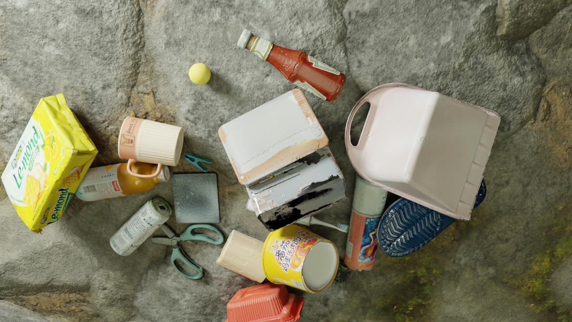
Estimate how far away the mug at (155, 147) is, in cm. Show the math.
Opposite edges: (117, 146), (182, 146)
Real size parallel to the image plane ≈ 12.6 cm
Size in the image = 182 - 117 = 65 px
Focal length ≈ 410 px
Depth = focal length * real size / size in the image = 410 * 12.6 / 65 = 79.5 cm
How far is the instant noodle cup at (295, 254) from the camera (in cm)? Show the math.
Opposite edges: (261, 258), (339, 258)
Real size parallel to the image plane ≈ 16.1 cm
Size in the image = 339 - 261 = 78 px
Depth = focal length * real size / size in the image = 410 * 16.1 / 78 = 84.6 cm
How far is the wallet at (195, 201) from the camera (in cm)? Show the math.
Opposite edges: (196, 173), (196, 223)
Real size parallel to the image plane ≈ 10.9 cm
Size in the image = 223 - 173 = 50 px
Depth = focal length * real size / size in the image = 410 * 10.9 / 50 = 89.4 cm
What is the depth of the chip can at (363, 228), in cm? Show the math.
Opposite edges: (371, 183), (358, 270)
Real size parallel to the image plane ≈ 18.7 cm
Size in the image = sqrt((371 - 358)^2 + (270 - 183)^2) = 88 px
Depth = focal length * real size / size in the image = 410 * 18.7 / 88 = 87.1 cm
